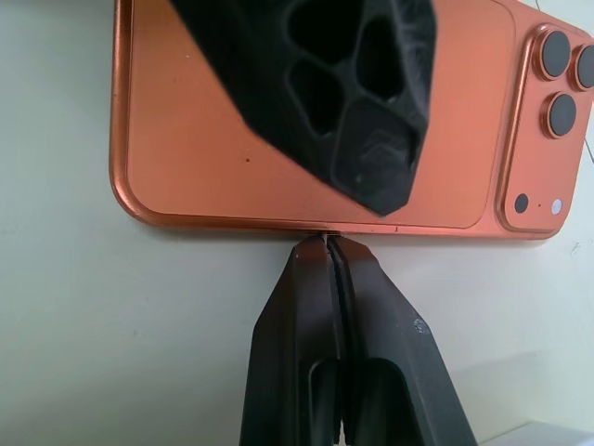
1. Would you say point <534, 410> is behind point <178, 315>, depth-wise, from the camera's view? Answer yes or no.
yes
2. How much distance separates the camera from point <24, 197>? No need to be exact. Use a full sentence.
The camera depth at point <24, 197> is 8 cm.
3. What's the z-distance of point <127, 28> from the camera? No need to be exact. Use a full sentence.
From the lens, point <127, 28> is about 8 cm away.
4. Which is closest to the camera between point <253, 271> and point <547, 141>? Use a full sentence.
Of the two, point <253, 271> and point <547, 141>, the one nearest the camera is point <253, 271>.
5. Say the depth of point <158, 296>. No need to be exact. Use a full sentence.
The camera is separated from point <158, 296> by 9 cm.
